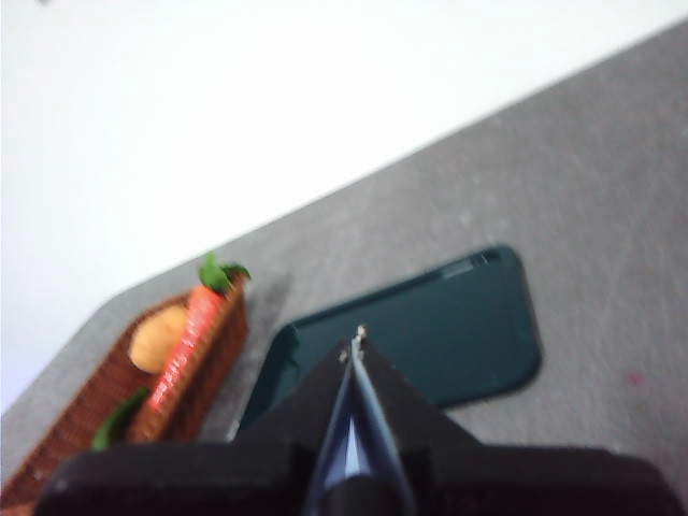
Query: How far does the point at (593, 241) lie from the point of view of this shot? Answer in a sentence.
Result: I'd say 39.5 cm.
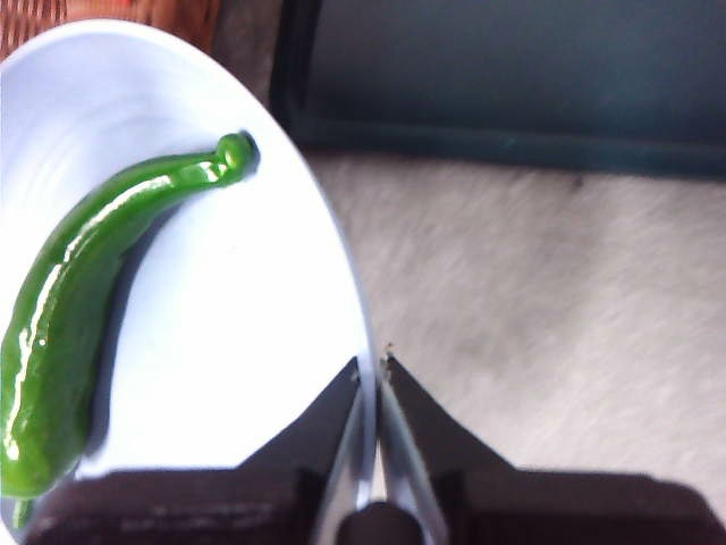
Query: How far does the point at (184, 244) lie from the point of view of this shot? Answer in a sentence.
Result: I'd say 16.8 cm.
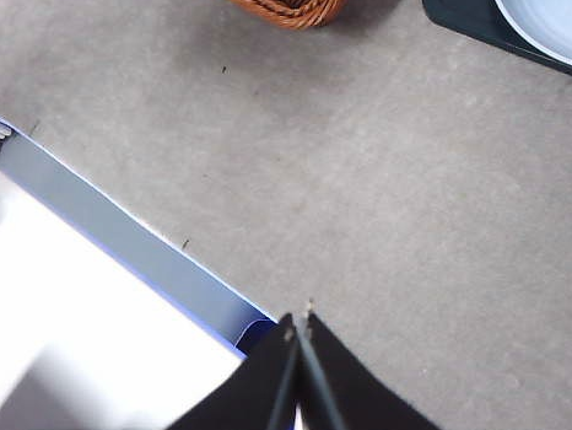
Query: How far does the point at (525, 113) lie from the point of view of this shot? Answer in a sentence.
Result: I'd say 38.3 cm.
